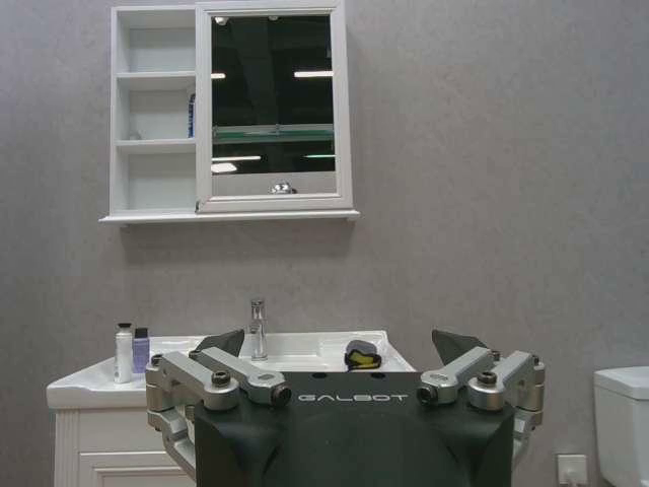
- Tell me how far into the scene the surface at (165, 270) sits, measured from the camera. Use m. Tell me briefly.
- Depth: 1.30 metres.
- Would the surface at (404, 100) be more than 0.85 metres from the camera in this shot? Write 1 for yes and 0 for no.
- 1
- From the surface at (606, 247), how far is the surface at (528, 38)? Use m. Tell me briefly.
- About 0.76 metres, straight-line.
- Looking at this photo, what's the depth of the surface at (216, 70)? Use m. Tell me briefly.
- About 1.25 metres from the camera.
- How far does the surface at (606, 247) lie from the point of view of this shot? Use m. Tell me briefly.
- I'd estimate 1.31 metres.
